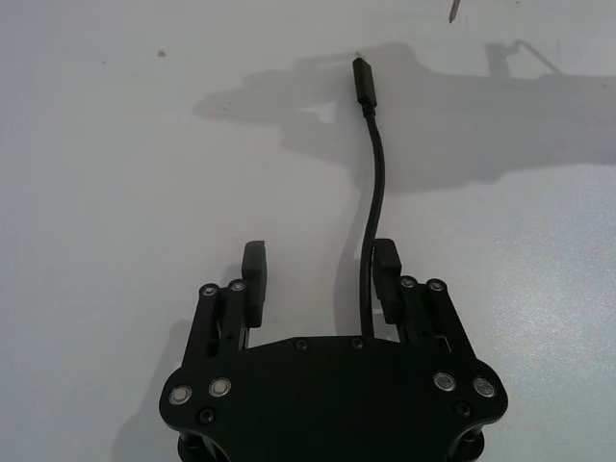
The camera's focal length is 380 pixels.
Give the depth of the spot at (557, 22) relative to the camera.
About 260 millimeters.

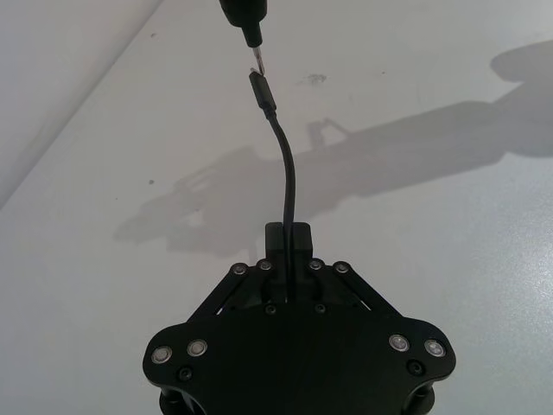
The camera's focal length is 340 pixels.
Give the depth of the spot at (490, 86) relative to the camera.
About 299 millimeters.

